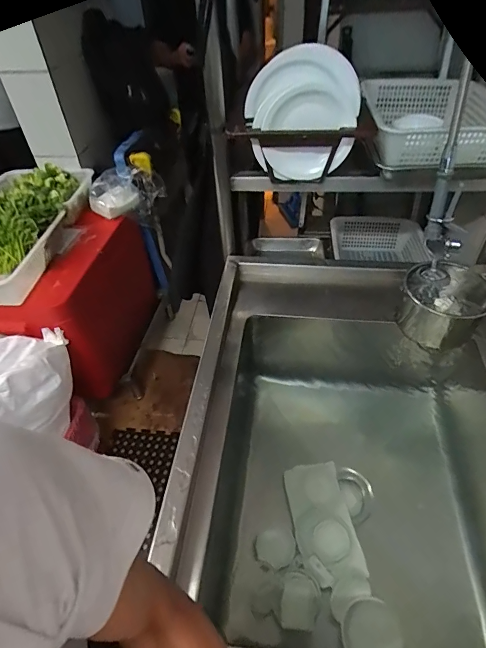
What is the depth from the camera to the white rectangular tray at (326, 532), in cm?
82.0
